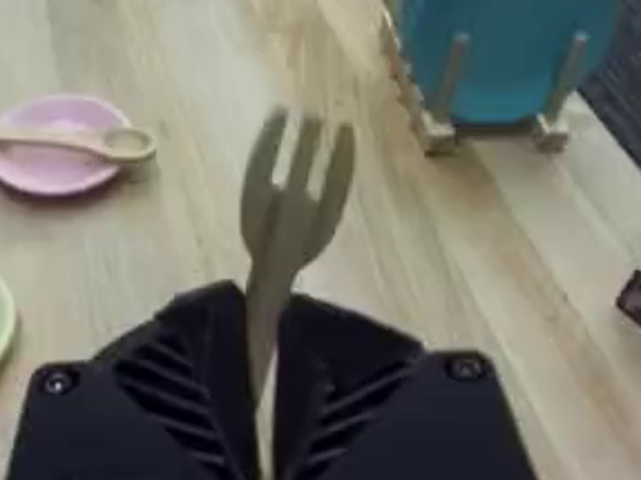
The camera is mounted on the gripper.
Prompt: Could you figure out which of the spot at (65, 342) and the spot at (202, 63) is farther away?
Response: the spot at (202, 63)

Prompt: Could you figure out which of the spot at (615, 445) and the spot at (380, 202) is farther away?
Response: the spot at (380, 202)

Prompt: Could you figure out which of the wooden rack at pixel (436, 132) and the spot at (581, 411) is farther away?
Response: the wooden rack at pixel (436, 132)

Prompt: What is the depth value of the spot at (132, 39)? Report lengths in centimeters.
Response: 49.9 centimetres

Prompt: Say how far the spot at (615, 445) is from the wooden rack at pixel (436, 132). Report lengths in centimeters.
Response: 18.3 centimetres

